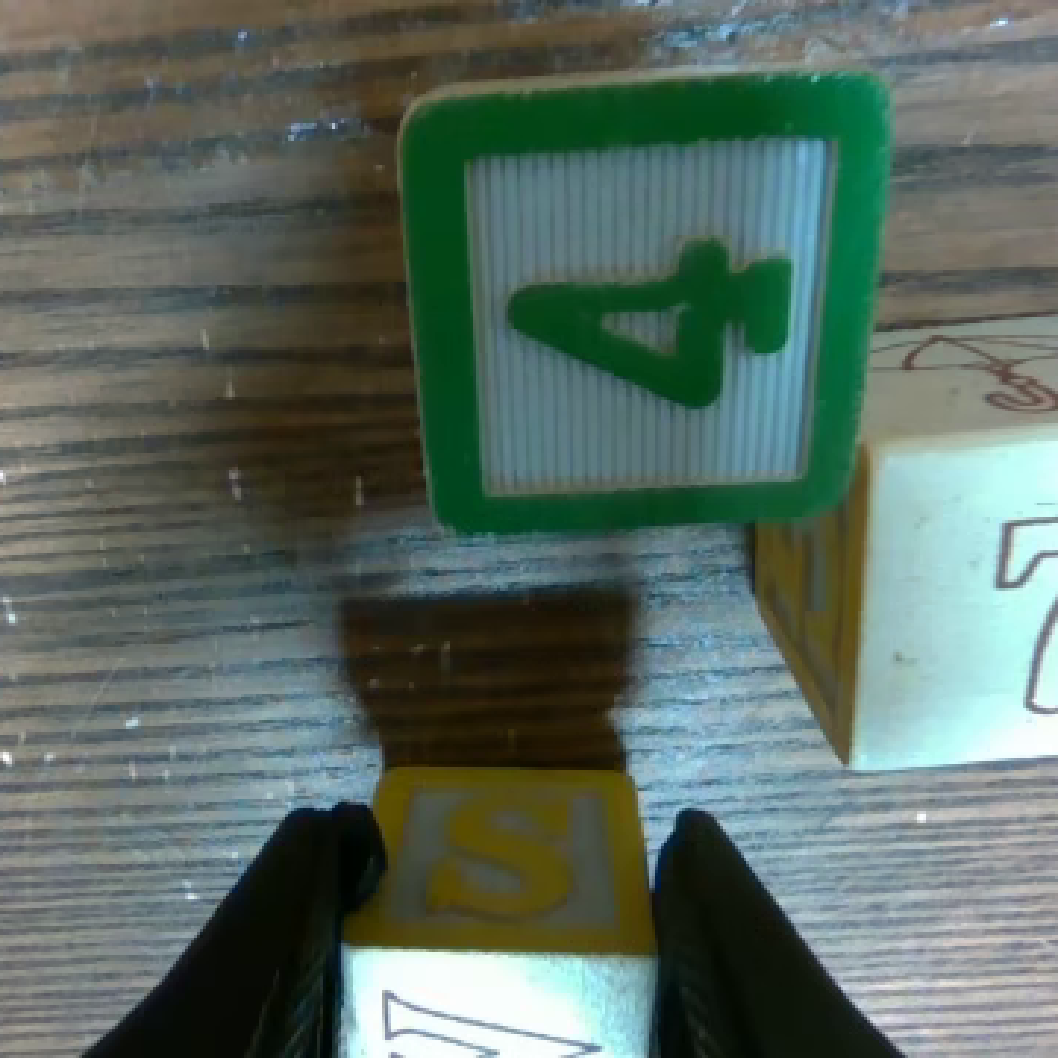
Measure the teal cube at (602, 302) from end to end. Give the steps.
True size ≈ 2.9 cm
Endpoints: (413, 312), (874, 289)
Size in pixels = sqrt((874 - 413)^2 + (312 - 289)^2) = 462 px
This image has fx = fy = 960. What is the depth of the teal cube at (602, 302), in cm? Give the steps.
Depth = focal length * true size / size in pixels = 960 * 2.9 / 462 = 6.0 cm
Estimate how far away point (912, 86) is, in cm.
8.4
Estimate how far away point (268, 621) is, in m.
0.107
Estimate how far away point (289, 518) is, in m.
0.101
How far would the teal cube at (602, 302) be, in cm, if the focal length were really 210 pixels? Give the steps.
Depth = focal length * true size / size in pixels = 210 * 2.9 / 462 = 1.3 cm
